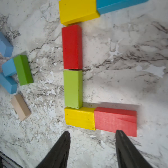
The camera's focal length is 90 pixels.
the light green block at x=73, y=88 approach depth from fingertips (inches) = 2.9
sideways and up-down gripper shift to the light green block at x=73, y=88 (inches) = 1.2 to the left / 0.4 up
